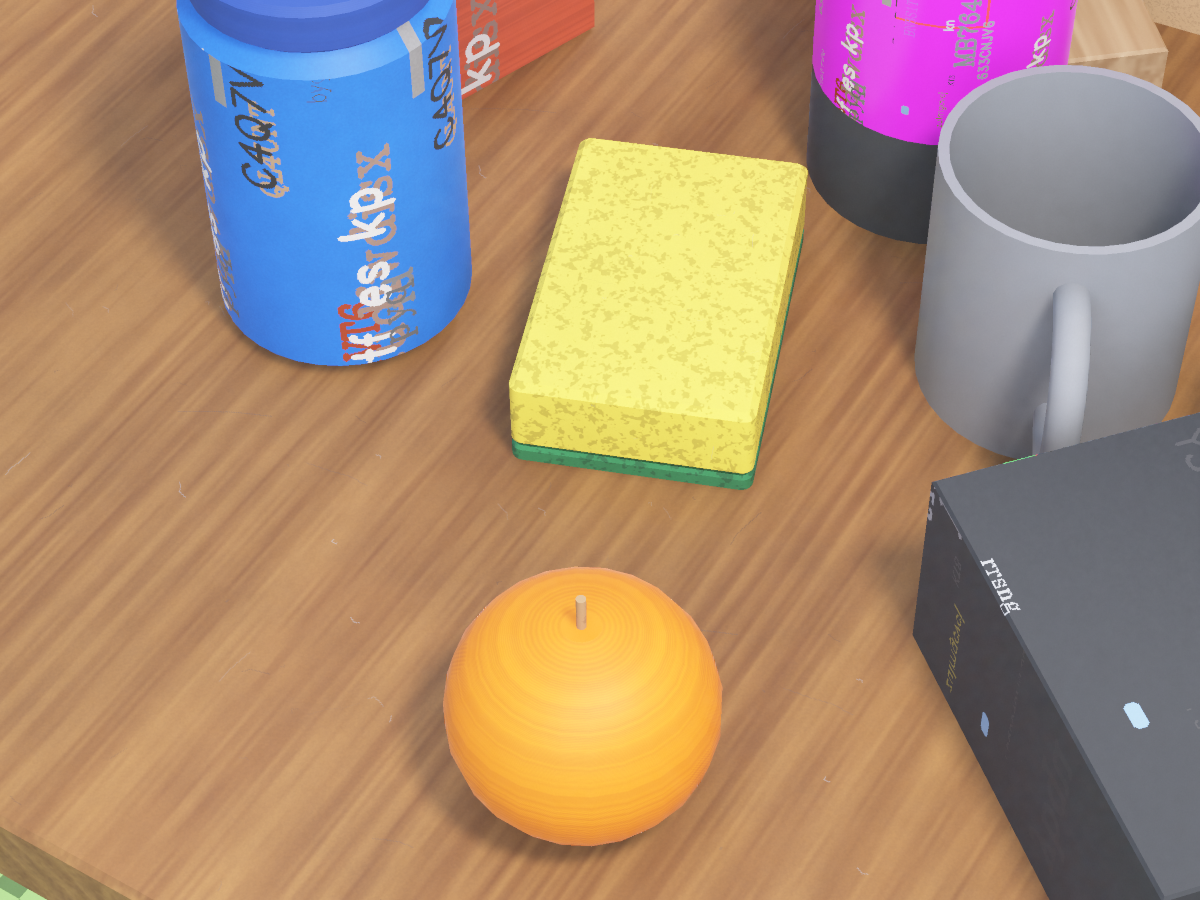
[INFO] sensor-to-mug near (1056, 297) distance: 709mm
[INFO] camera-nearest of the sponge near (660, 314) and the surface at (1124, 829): The surface at (1124, 829)
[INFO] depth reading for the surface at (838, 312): 804mm
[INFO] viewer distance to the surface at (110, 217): 834mm
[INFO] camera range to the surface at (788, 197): 792mm
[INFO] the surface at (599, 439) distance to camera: 752mm
